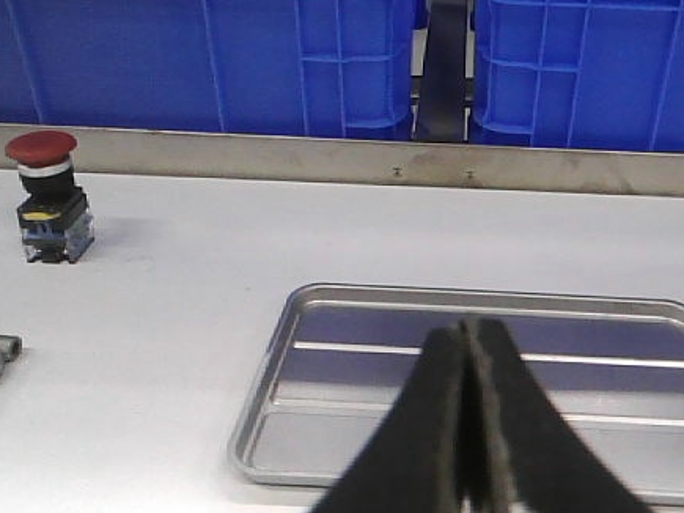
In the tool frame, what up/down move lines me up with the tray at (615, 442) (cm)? The gripper's vertical error to the tray at (615, 442), expressed in its own frame, is 17.6 centimeters down.
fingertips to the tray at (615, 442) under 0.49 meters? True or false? true
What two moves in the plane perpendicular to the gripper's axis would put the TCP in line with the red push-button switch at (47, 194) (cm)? The in-plane displacement from the gripper axis to the red push-button switch at (47, 194) amounts to 24.9 centimeters left and 10.7 centimeters down.
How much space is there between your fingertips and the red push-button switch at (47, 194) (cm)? The fingertips are 43.1 centimeters from the red push-button switch at (47, 194).
